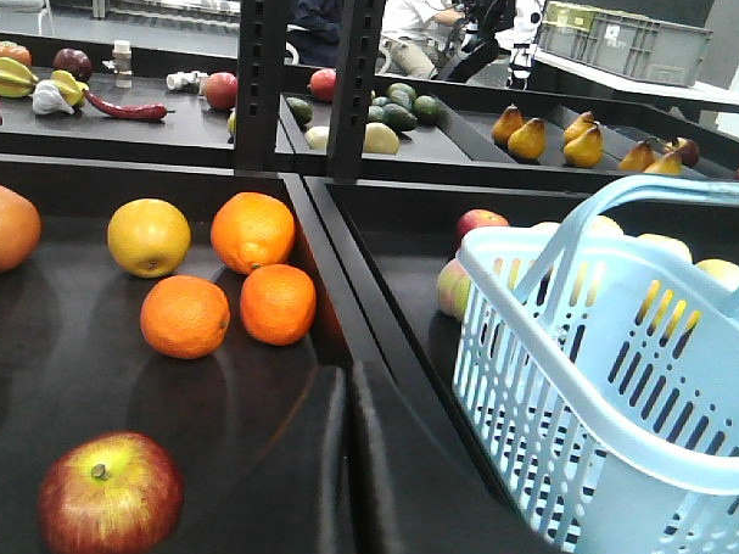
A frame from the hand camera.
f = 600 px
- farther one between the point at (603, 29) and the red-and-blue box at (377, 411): Not found.
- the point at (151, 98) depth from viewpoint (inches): 50.9
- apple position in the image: (111, 501)
